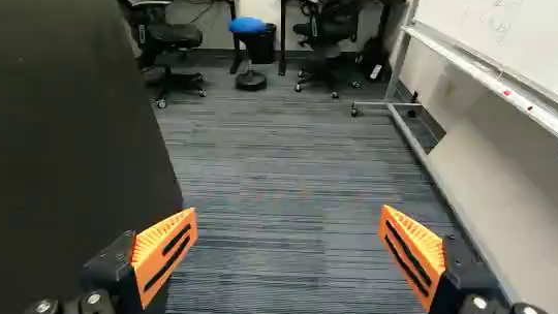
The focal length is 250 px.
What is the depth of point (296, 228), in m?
1.21
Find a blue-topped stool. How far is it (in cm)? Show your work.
Location: (253, 32)
Edge pixels: (253, 18), (253, 90)
Apparent size = 90 - 18 = 72 px
Actual size ≈ 61.7 cm
Depth = focal length * actual size / apparent size = 250 * 61.7 / 72 = 214.2 cm
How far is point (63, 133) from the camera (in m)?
0.45
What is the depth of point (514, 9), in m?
0.86
